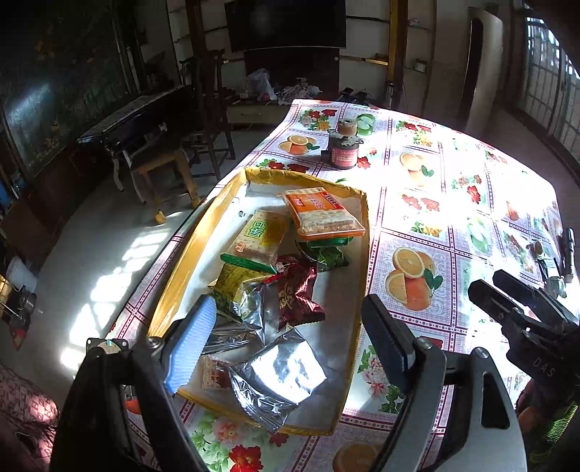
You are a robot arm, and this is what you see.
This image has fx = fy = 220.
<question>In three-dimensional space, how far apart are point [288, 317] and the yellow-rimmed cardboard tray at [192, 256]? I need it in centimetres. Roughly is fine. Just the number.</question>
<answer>12</answer>
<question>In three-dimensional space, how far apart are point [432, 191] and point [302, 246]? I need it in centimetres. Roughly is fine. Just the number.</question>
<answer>29</answer>
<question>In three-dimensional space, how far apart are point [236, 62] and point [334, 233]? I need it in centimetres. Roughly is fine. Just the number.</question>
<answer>273</answer>
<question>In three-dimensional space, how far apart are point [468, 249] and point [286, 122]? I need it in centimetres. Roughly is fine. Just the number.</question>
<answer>50</answer>
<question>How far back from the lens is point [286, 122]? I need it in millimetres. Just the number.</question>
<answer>525</answer>
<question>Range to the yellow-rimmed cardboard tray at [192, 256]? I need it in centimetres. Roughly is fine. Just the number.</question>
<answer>23</answer>
